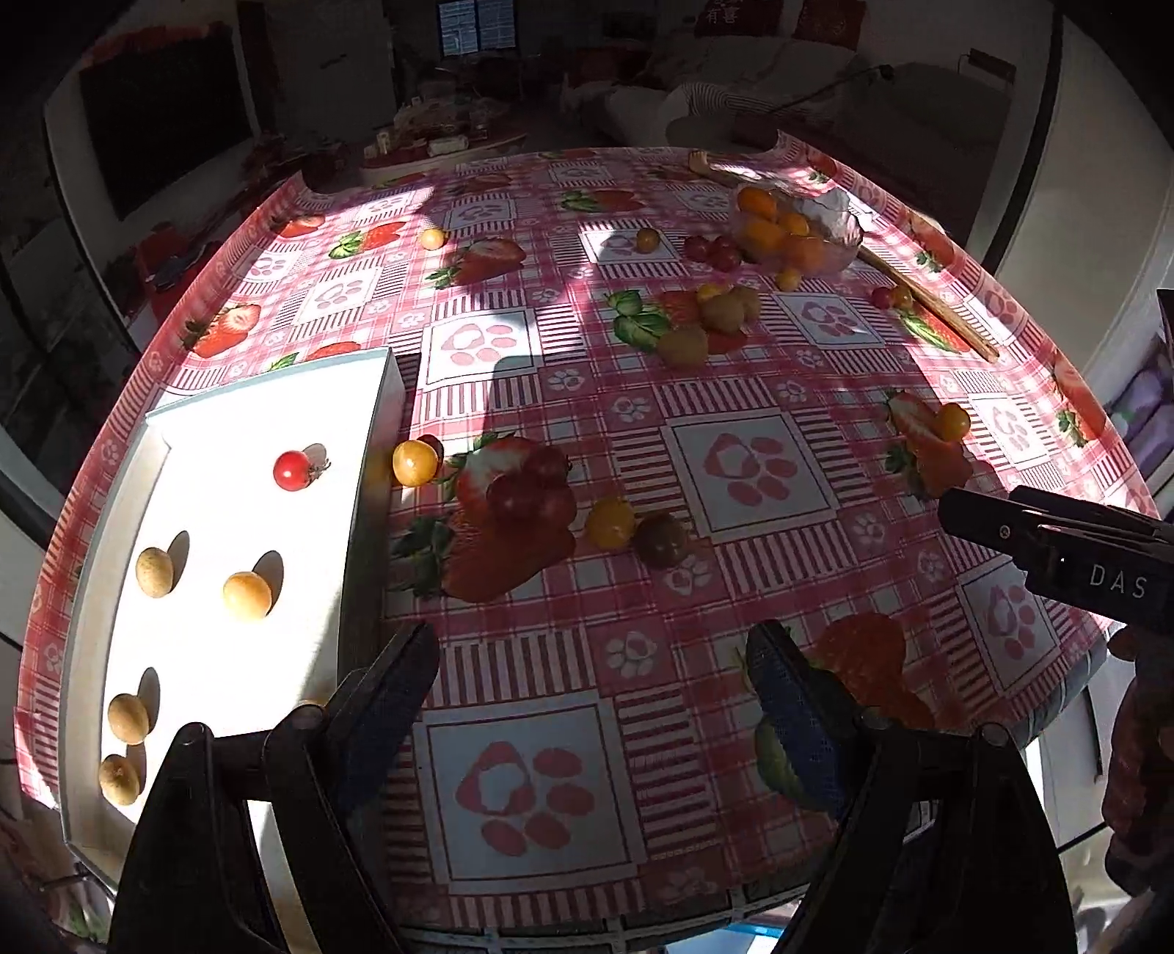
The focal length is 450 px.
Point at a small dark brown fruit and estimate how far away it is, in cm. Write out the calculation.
Location: (658, 541)
Endpoints: (640, 521), (680, 561)
Size in pixels = √((680 - 640)² + (561 - 521)²) = 57 px
True size ≈ 2.2 cm
Distance = focal length · true size / size in pixels = 450 · 2.2 / 57 = 17.4 cm
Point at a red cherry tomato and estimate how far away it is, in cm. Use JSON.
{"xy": [291, 472], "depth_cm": 18.5}
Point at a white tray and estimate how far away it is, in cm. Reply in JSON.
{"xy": [344, 412], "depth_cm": 22.6}
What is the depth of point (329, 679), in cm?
14.7
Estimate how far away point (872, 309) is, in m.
0.298
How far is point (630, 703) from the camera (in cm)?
15.1
